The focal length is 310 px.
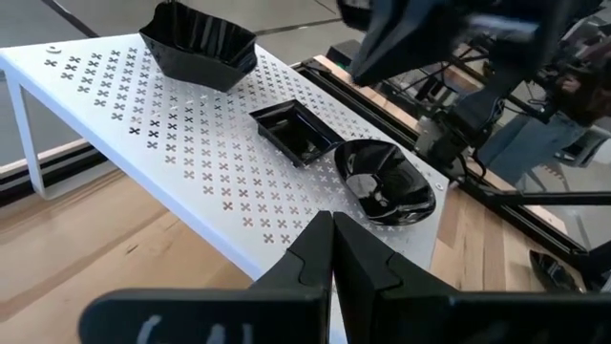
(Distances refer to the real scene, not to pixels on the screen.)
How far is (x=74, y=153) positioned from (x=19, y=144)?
1373 millimetres

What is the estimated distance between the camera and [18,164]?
295 millimetres

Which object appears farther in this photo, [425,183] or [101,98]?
[425,183]

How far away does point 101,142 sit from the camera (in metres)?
0.18

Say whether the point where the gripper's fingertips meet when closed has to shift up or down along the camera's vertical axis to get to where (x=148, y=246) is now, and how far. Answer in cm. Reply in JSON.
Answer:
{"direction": "down", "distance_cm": 5.2}

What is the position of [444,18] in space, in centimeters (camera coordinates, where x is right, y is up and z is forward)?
(9.6, 11.0, 21.5)

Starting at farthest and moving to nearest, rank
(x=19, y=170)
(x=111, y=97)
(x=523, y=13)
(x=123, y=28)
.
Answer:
(x=123, y=28) > (x=19, y=170) > (x=111, y=97) > (x=523, y=13)

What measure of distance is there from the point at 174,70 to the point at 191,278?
0.635 feet

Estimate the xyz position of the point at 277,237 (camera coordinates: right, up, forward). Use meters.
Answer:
(-0.018, -0.038, 0.188)

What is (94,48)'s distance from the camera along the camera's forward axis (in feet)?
0.78

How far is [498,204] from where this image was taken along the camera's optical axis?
64.6 centimetres

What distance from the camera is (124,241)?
0.30 metres

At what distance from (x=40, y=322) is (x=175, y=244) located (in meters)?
0.12

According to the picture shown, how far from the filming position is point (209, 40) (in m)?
0.29

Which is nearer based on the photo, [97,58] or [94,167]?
[97,58]

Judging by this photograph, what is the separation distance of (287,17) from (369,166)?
3363 mm

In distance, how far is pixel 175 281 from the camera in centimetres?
29.3

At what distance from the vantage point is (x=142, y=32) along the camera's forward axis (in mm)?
220

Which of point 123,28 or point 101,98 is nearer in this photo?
point 101,98

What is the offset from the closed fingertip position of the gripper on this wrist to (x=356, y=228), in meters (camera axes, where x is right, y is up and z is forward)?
(0.004, 0.003, -0.020)

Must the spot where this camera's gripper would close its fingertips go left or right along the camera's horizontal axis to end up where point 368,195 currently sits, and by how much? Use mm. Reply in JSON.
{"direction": "right", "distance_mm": 36}

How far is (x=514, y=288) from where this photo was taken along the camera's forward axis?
50.6cm

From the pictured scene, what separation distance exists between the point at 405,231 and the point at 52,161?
13.47 inches

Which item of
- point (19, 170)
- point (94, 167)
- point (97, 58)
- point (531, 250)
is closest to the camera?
point (97, 58)

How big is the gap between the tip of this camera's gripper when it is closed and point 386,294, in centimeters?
5.2

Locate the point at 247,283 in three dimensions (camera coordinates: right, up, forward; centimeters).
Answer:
(-6.3, -11.3, 32.3)

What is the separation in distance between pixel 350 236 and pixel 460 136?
0.62 m
